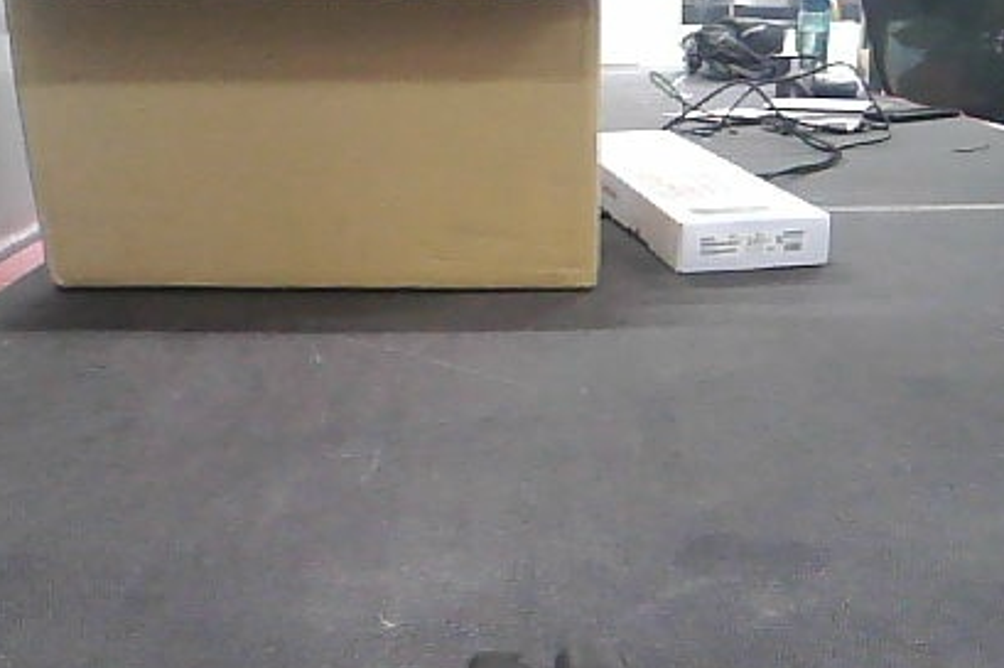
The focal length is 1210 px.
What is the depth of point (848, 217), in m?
1.283
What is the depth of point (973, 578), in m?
0.530
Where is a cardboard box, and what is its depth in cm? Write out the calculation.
Pixel: (362, 131)
Endpoints: (25, 130), (595, 130)
Size in pixels = 595 − 25 = 570 px
Real size ≈ 44.1 cm
Depth = focal length × real size / size in pixels = 1210 × 44.1 / 570 = 93.6 cm
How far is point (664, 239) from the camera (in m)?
1.095
